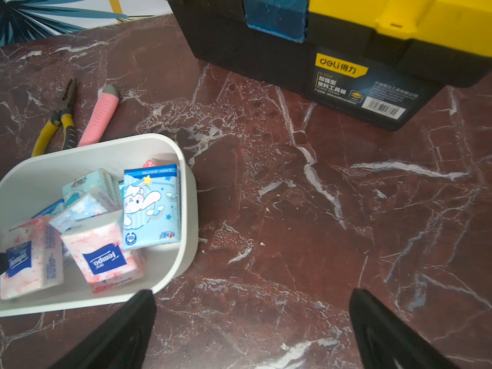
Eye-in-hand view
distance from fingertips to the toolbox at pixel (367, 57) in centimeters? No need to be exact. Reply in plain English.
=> 21 centimeters in a straight line.
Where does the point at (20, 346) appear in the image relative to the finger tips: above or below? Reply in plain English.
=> In the image, the point at (20, 346) is below the finger tips.
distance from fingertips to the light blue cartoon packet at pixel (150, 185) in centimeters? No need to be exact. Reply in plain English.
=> 16 centimeters in a straight line.
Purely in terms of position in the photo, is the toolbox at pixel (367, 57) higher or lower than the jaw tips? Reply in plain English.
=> The toolbox at pixel (367, 57) is higher in the photo.
